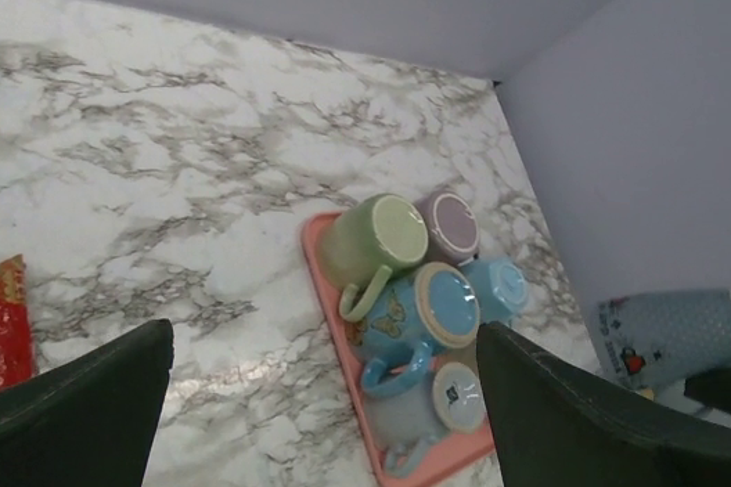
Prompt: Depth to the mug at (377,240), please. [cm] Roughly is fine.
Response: 51 cm

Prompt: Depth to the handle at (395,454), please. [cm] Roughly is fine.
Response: 52 cm

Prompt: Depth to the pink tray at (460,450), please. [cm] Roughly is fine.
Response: 60 cm

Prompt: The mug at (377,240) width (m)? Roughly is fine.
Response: 0.11 m

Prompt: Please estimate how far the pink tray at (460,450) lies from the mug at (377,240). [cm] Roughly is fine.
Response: 27 cm

